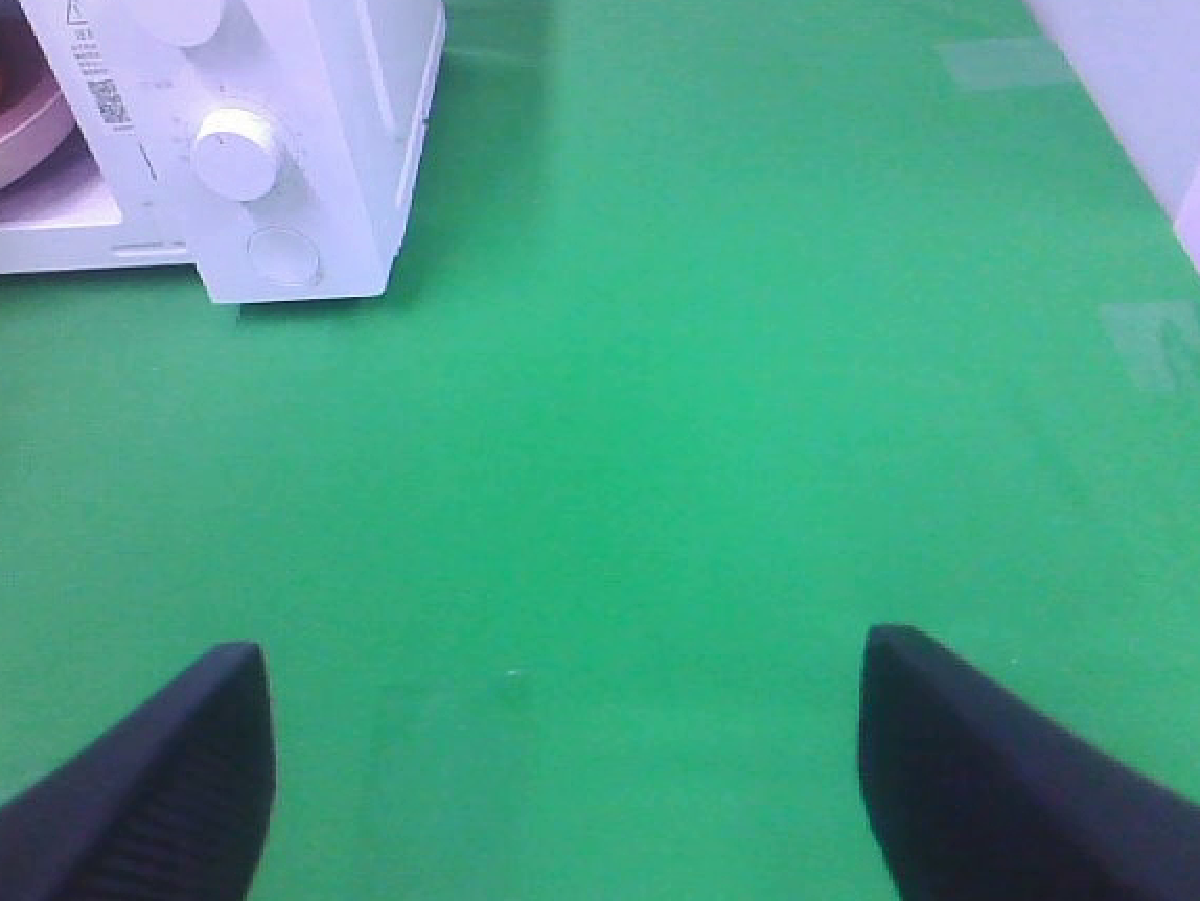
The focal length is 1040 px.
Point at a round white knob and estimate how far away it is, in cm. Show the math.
Location: (174, 5)
Edge pixels: (128, 8), (224, 8)
Span in the image = 224 − 128 = 96 px
Physical span ≈ 3.7 cm
Depth = focal length × physical span ÷ span in the image = 1040 × 3.7 ÷ 96 = 40.1 cm
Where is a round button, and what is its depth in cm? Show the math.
Location: (283, 251)
Edge pixels: (249, 256), (318, 256)
Span in the image = 318 − 249 = 69 px
Physical span ≈ 3.4 cm
Depth = focal length × physical span ÷ span in the image = 1040 × 3.4 ÷ 69 = 51.2 cm
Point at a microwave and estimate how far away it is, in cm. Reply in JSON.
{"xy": [222, 124], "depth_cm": 44.8}
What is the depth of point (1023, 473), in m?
0.45
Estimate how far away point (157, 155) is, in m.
0.47
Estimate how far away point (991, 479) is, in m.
0.45
